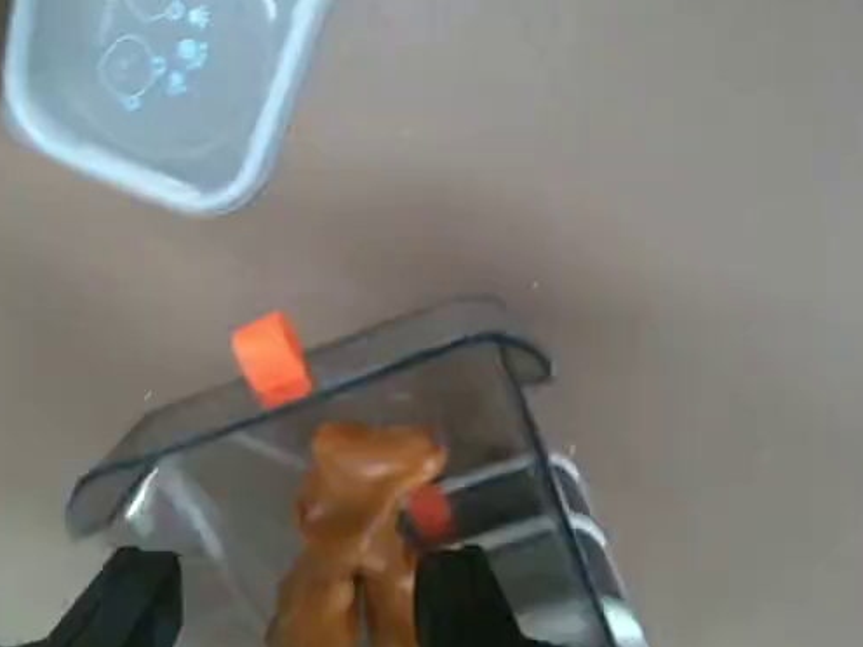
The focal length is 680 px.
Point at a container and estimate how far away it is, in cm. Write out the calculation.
Position in the image: (159, 44)
Edge pixels: (6, 73), (301, 73)
Size in pixels = 301 - 6 = 295 px
True size ≈ 12.3 cm
Distance = focal length * true size / size in pixels = 680 * 12.3 / 295 = 28.4 cm
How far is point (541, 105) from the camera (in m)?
0.260
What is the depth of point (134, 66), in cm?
26.9
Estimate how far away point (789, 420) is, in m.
0.299
